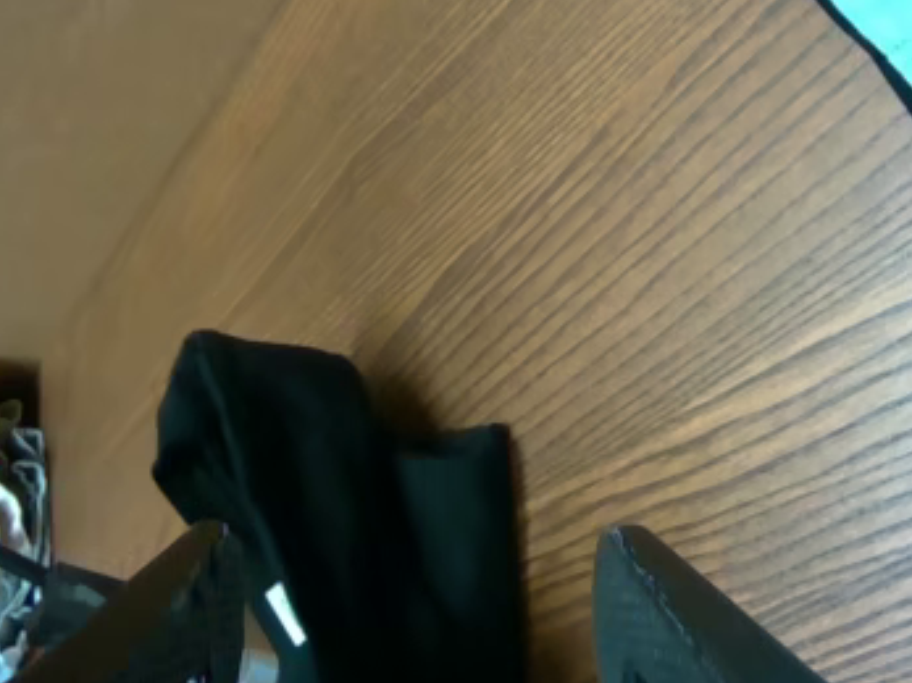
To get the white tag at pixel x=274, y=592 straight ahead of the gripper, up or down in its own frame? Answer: down
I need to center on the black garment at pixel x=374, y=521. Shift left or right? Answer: left
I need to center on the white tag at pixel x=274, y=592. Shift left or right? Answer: left
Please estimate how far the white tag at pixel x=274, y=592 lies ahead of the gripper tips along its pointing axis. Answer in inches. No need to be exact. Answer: 7 inches
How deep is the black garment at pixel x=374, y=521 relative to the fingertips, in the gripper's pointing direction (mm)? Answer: 223 millimeters
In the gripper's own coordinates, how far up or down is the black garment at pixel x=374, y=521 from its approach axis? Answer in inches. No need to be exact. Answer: down: 8 inches
